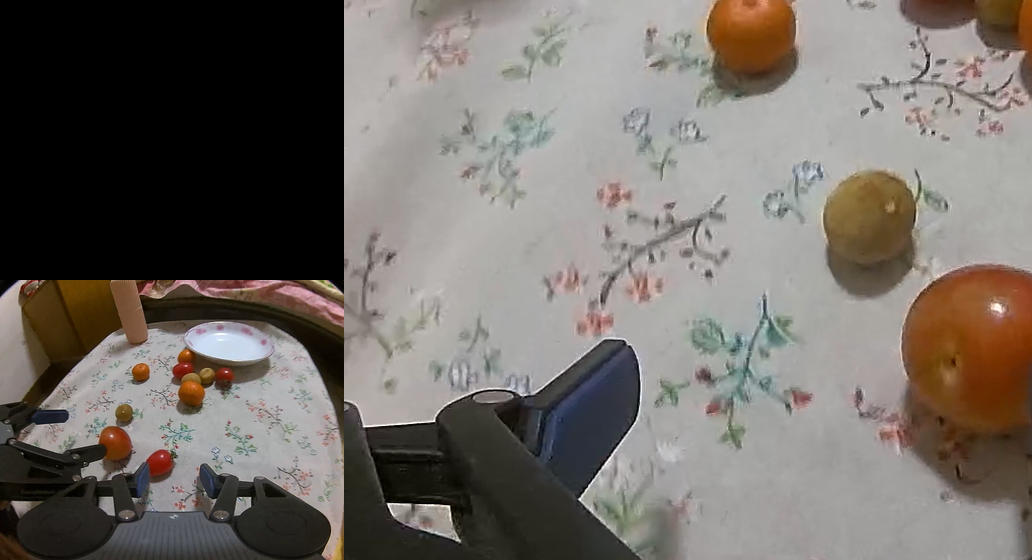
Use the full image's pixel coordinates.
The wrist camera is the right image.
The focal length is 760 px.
So how far away from us is the surface at [713, 92] in this picture? Roughly is fine. Say it as you would aloud. Twenty-six centimetres
The tabletop at [455, 105] and the large tomato at [986, 346]: which one is nearer to the camera? The large tomato
What is the distance between the camera and the surface at [950, 36]? Roughly is fine. Say it as you would aloud. Twenty-five centimetres
If I'm looking through this camera, how far away is the surface at [385, 248]? Roughly is fine. Say it as you would aloud. Twenty-six centimetres
Depth-wise, how much farther is the surface at [496, 183] than the surface at [846, 490]? Roughly is fine. Say it as you would aloud. Eight centimetres
